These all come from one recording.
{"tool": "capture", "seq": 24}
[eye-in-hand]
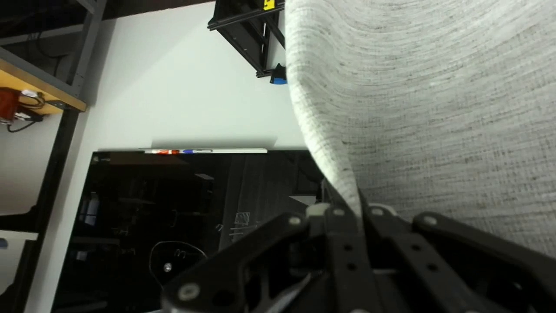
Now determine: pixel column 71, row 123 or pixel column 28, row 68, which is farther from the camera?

Between pixel column 71, row 123 and pixel column 28, row 68, the one lying at greater depth is pixel column 71, row 123.

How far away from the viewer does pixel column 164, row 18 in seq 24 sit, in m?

In camera coordinates, pixel column 164, row 18 in seq 24 has a depth of 1.82m.

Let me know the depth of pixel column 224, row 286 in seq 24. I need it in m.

The camera sees pixel column 224, row 286 in seq 24 at a depth of 0.09m.

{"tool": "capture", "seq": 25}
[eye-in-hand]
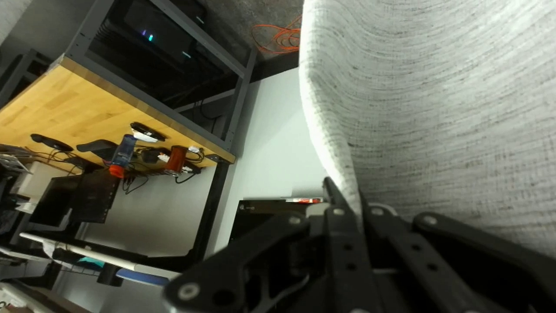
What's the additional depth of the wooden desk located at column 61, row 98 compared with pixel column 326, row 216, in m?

The distance from the camera to the wooden desk located at column 61, row 98 minus the distance to pixel column 326, row 216 comes out to 1.46m.

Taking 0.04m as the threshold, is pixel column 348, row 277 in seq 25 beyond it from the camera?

Yep

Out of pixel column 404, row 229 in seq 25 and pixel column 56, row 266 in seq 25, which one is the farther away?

Of pixel column 404, row 229 in seq 25 and pixel column 56, row 266 in seq 25, the one with the larger depth is pixel column 56, row 266 in seq 25.

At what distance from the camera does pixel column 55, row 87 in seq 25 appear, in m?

The distance from the camera to pixel column 55, row 87 in seq 25 is 1.49m.

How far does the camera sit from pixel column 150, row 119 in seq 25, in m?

The distance between the camera and pixel column 150, row 119 in seq 25 comes out to 1.62m.

